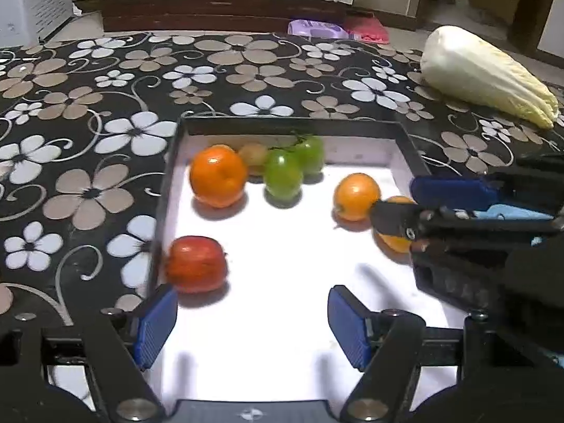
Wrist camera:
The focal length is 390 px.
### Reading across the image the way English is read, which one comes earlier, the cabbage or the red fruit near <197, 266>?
the red fruit

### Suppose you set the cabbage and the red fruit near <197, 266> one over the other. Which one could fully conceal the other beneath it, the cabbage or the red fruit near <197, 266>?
the cabbage

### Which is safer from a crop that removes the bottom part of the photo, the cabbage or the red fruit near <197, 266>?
the cabbage

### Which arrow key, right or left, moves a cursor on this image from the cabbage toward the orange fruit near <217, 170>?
left

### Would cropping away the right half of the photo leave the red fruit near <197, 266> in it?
yes

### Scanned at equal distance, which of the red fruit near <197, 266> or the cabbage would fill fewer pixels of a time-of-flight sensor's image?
the red fruit

